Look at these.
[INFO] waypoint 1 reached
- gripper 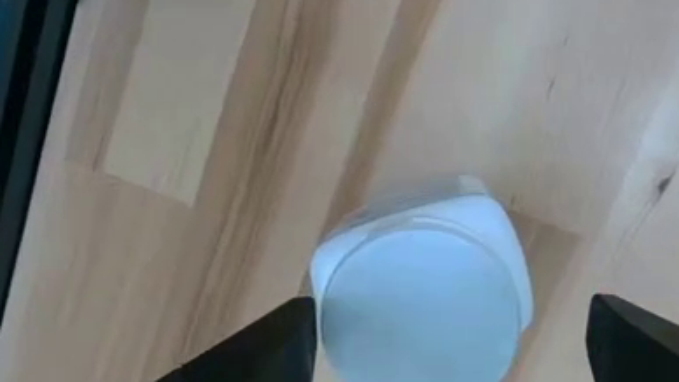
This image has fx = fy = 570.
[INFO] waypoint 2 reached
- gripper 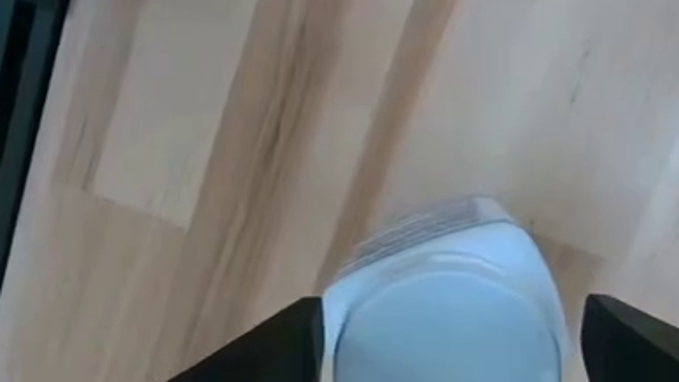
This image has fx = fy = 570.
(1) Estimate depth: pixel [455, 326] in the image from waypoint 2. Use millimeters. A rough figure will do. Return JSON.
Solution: {"value_mm": 88}
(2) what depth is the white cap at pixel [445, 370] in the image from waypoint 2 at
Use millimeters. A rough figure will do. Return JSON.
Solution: {"value_mm": 89}
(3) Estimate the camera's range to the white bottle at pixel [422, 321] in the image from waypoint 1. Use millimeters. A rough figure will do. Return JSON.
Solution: {"value_mm": 104}
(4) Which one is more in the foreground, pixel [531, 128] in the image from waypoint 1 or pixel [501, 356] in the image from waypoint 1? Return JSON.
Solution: {"value": "pixel [501, 356] in the image from waypoint 1"}
